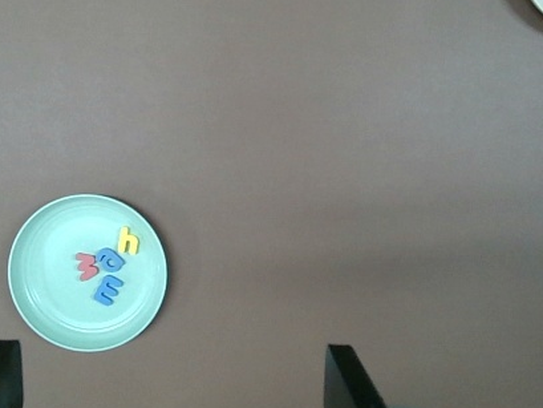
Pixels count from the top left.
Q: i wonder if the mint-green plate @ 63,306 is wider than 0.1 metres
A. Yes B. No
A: A.
